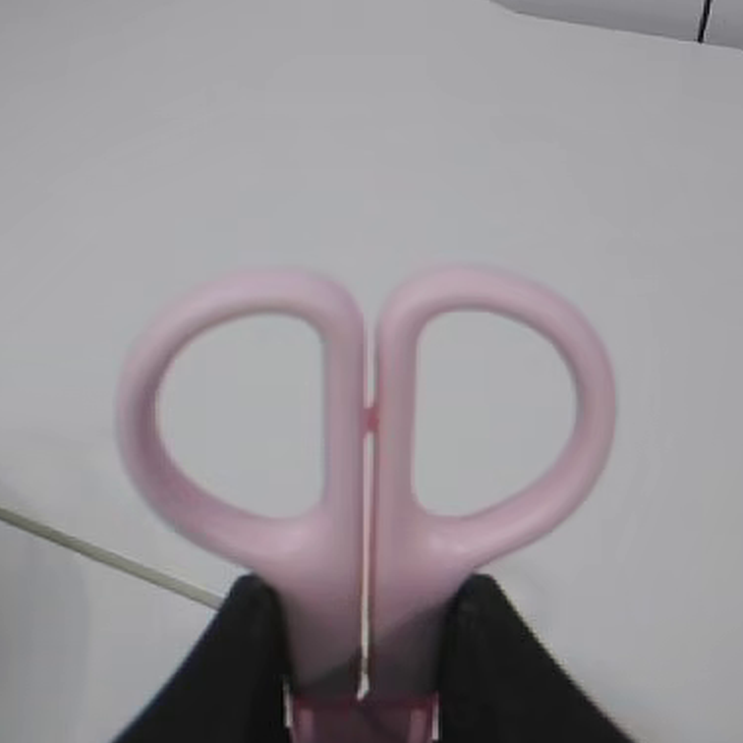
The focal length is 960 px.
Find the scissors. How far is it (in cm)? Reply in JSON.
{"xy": [317, 557], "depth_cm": 10.8}
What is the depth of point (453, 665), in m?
0.104
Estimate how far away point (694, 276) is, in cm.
45.4
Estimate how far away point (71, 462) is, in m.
0.370
